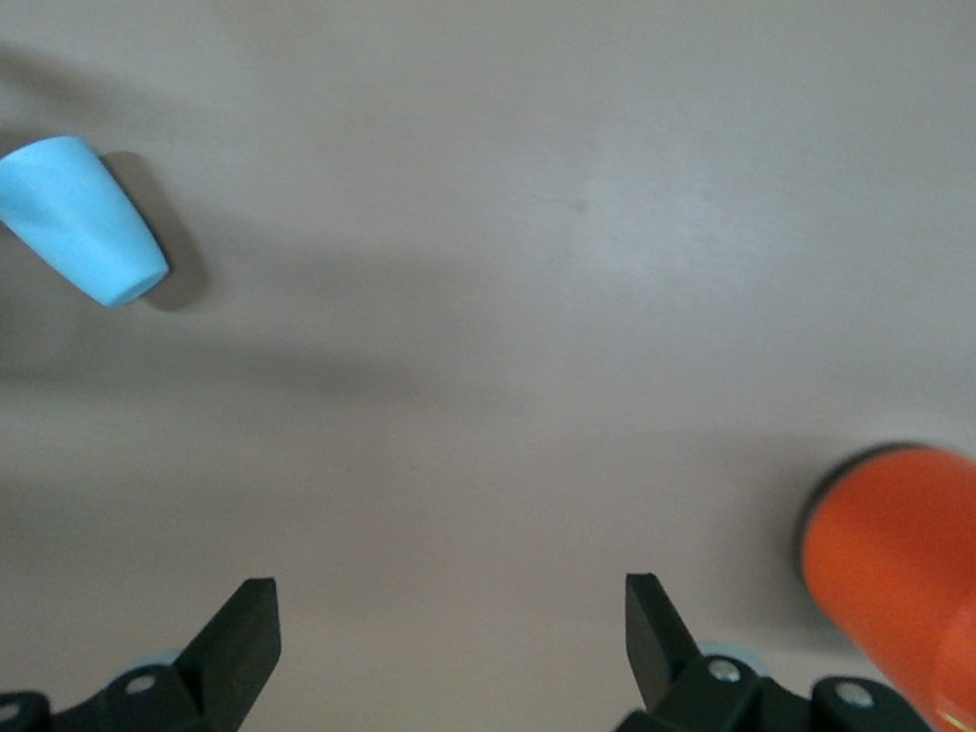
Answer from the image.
Query: How far does the hand need to go straight ahead to be even with the orange can at (889, 522)?
Result: 259 mm
Query: Is the orange can at (889, 522) rightward of where the gripper currently is?
Result: yes
